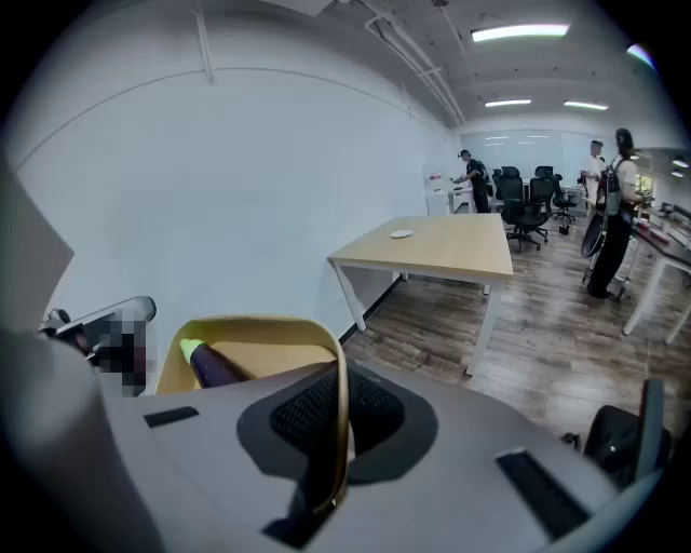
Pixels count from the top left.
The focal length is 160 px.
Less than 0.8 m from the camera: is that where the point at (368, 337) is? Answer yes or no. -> No
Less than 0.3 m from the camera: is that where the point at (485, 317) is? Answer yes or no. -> No
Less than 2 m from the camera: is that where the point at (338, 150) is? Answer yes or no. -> Yes
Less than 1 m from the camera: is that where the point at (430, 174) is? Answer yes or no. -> No
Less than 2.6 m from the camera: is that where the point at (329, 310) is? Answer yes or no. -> Yes
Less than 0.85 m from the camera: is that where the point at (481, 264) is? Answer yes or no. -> Yes
